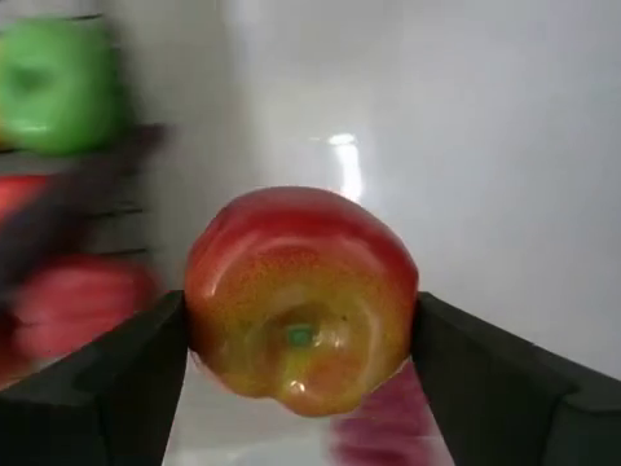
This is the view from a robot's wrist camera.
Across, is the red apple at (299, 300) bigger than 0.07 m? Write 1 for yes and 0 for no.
0
